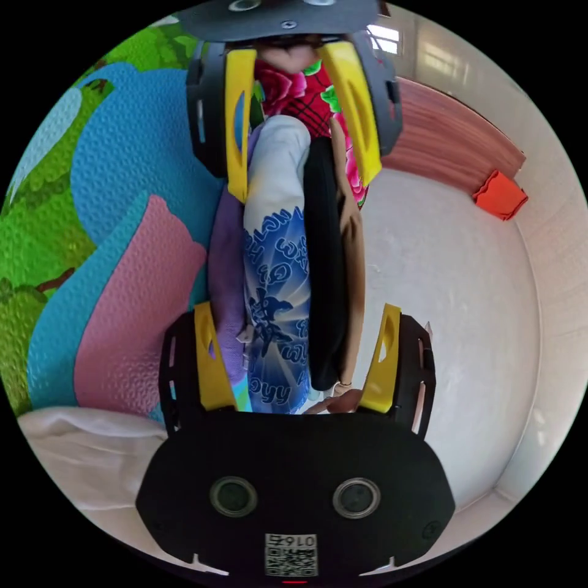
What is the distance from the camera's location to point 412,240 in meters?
0.807

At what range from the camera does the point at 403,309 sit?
2.938 ft

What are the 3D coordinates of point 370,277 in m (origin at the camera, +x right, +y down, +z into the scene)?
(0.461, -0.136, 1.019)

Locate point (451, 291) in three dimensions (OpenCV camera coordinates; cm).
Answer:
(81.1, -4.3, 69.0)

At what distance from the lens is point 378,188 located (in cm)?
88.4

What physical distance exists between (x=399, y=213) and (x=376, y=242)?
0.230m

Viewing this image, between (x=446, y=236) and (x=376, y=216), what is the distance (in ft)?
1.433

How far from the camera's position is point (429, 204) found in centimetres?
69.5

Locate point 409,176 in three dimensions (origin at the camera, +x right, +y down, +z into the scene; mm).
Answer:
(662, -721, 727)

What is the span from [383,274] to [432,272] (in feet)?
0.975

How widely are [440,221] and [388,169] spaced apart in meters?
0.458

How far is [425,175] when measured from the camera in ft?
2.164

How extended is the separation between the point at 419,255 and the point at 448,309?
13.06 inches

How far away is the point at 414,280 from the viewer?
83.1 cm

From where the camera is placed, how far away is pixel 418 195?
0.723m

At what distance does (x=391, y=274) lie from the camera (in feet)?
3.051

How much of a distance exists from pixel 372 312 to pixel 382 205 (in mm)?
670

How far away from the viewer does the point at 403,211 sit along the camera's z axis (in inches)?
31.90
